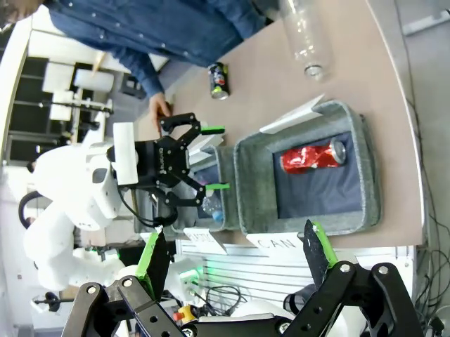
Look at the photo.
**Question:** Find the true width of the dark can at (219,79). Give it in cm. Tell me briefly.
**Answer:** It measures about 5.6 cm.

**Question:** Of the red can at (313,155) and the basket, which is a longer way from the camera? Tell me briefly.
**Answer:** The red can is deeper.

